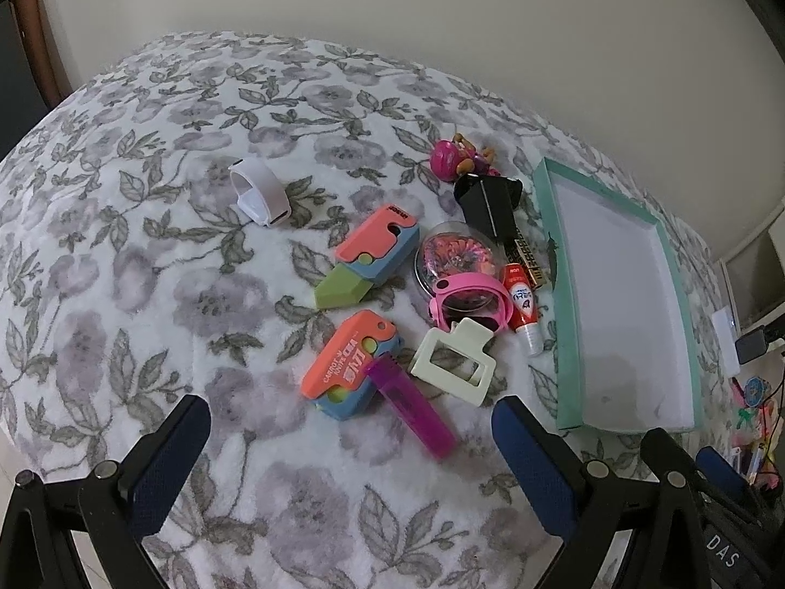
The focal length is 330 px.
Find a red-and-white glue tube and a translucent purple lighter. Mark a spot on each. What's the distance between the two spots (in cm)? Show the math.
Red-and-white glue tube: pixel (522, 305), depth ~ 23.3 cm
Translucent purple lighter: pixel (413, 408), depth ~ 19.2 cm
Difference across the image ~ 11.3 cm
Depth difference = 23.3 - 19.2 = 4.1 cm
Total distance = sqrt(difference across the image**2 + depth difference**2) = sqrt(11.3**2 + 4.1**2) = 12.0 cm
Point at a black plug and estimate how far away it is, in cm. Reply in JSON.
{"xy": [487, 201], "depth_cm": 24.4}
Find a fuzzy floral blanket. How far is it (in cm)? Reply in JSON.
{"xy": [133, 267], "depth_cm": 23.2}
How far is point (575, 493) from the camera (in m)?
0.055
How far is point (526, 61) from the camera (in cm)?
36.2
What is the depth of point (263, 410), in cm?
20.0
